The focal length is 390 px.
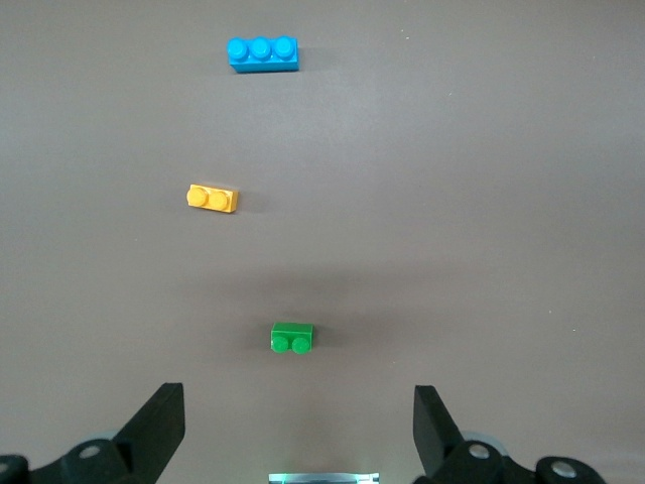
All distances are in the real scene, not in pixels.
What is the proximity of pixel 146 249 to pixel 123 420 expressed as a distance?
12.17 inches

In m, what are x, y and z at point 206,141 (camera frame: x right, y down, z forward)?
(-0.181, -0.159, 0.590)

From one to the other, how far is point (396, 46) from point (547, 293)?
0.45m

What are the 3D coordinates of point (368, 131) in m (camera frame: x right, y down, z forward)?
(0.064, -0.172, 0.587)

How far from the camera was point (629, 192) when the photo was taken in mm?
600

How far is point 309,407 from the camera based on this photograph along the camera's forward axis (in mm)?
666

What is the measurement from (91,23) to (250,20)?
231 mm

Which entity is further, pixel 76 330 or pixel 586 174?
pixel 76 330

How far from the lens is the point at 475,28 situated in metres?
0.56

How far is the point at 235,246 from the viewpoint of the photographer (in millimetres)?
618

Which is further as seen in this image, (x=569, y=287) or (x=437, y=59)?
(x=569, y=287)

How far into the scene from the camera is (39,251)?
2.031 ft

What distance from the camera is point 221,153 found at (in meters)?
0.59

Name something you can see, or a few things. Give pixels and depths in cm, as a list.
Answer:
- yellow block [213,199]: 55.8 cm

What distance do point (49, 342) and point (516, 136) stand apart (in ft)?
2.69

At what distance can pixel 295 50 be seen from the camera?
532mm

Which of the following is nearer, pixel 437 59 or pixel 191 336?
pixel 437 59

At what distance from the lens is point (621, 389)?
658 mm
